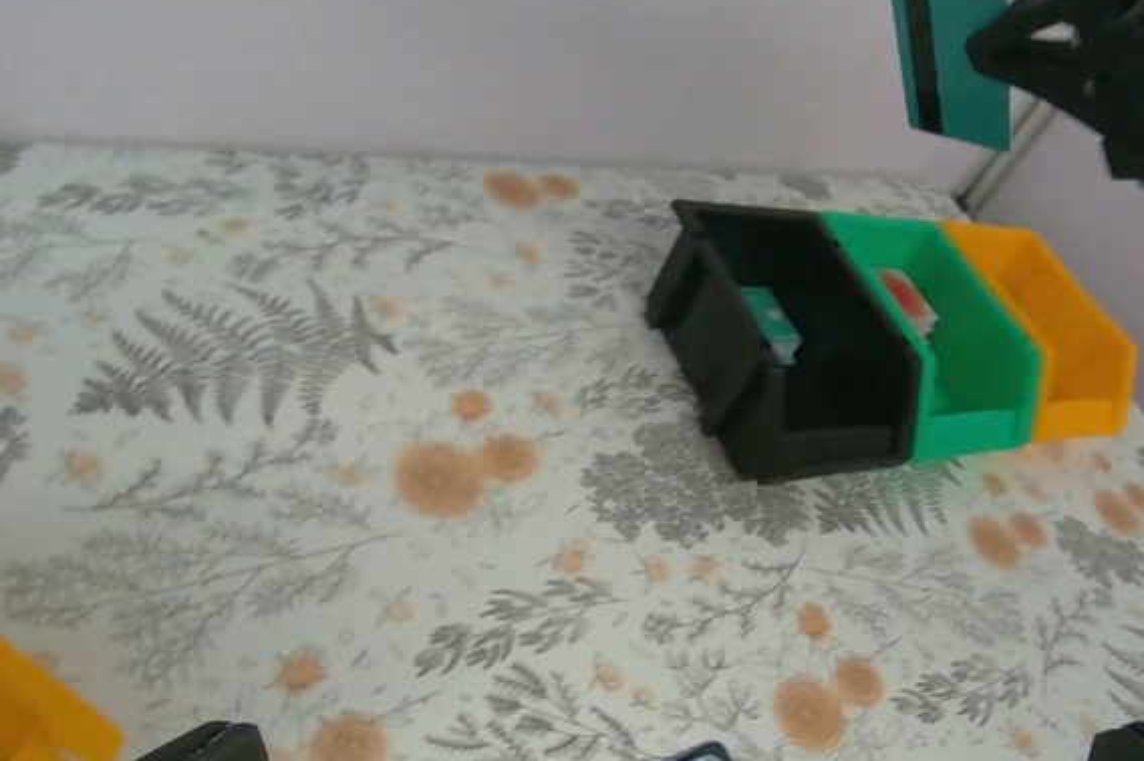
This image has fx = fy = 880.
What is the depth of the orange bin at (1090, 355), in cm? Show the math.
Actual size ≈ 18.5 cm
Edge pixels: (1013, 227), (1101, 433)
Apparent size = √((1101 - 1013)² + (433 - 227)²) = 224 px
Depth = focal length × actual size / apparent size = 880 × 18.5 / 224 = 72.7 cm
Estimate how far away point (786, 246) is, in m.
0.598
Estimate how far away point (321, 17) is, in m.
0.498
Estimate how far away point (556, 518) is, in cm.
45.2
